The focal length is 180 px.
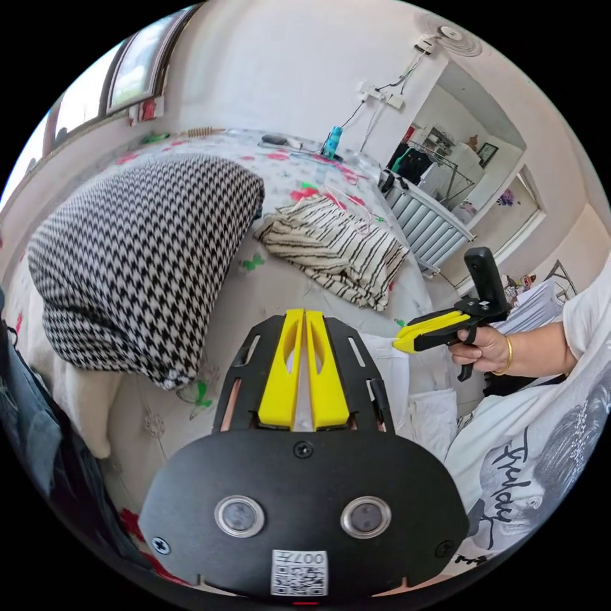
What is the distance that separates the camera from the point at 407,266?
18.41 inches

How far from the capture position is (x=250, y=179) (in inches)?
8.49

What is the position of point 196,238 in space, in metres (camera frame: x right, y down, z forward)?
(-0.109, -0.072, 0.149)

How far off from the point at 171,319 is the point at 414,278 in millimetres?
533

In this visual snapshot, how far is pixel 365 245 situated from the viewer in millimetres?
347

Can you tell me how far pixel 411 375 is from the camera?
0.285 m

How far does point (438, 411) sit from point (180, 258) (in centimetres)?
44.6

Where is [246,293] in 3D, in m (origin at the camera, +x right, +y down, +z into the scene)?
(-0.100, -0.030, 0.286)

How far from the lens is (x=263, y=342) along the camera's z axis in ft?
0.304

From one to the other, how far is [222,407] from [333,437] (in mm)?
45

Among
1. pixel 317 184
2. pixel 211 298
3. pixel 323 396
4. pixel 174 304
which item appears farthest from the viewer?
pixel 317 184

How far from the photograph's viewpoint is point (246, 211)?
0.213 metres

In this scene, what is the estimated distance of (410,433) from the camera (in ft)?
0.743

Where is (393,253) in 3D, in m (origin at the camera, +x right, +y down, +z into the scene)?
(0.203, -0.138, 0.384)

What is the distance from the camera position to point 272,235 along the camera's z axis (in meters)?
0.330

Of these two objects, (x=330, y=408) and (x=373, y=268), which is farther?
(x=373, y=268)

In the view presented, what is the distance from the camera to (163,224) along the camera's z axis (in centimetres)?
12.4

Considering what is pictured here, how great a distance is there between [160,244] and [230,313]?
0.507 feet

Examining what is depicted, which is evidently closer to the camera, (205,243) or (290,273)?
(205,243)

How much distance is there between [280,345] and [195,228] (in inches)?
5.95

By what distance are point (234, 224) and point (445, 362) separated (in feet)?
1.543

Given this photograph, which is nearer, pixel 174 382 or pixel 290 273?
pixel 174 382

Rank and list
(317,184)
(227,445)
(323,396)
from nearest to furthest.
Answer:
(227,445)
(323,396)
(317,184)
